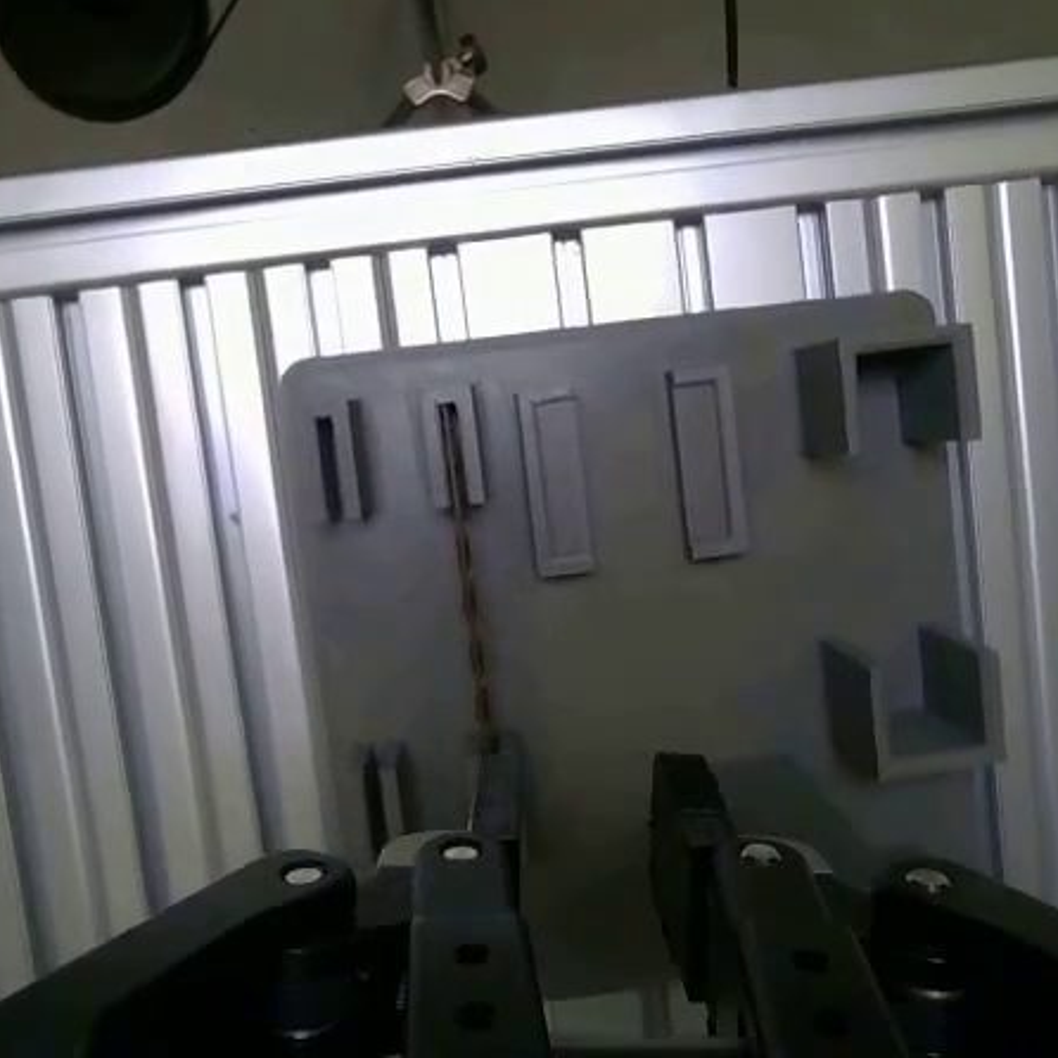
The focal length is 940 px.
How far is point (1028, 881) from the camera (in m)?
0.316
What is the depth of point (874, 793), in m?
0.305
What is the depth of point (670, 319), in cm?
29.1
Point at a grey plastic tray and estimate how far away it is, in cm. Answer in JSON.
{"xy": [712, 501], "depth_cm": 28.8}
